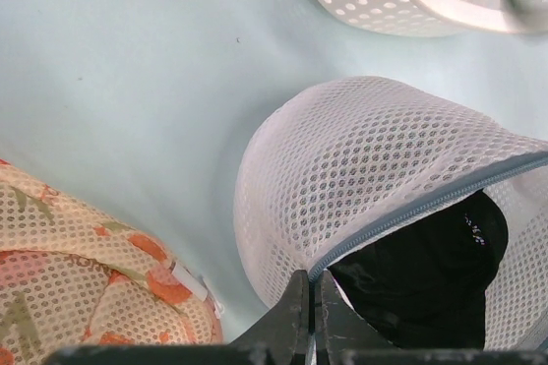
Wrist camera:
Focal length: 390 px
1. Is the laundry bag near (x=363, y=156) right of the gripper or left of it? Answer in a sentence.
The answer is right.
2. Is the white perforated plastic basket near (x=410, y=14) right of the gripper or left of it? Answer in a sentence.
The answer is right.
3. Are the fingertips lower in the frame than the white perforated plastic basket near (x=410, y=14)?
Yes.
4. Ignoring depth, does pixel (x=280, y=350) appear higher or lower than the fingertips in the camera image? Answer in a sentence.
Pixel (x=280, y=350) is lower in the camera image.
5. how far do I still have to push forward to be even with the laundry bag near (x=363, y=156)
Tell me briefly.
Looks like 29 mm.
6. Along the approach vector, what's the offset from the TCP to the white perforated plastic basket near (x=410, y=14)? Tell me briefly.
169 mm.
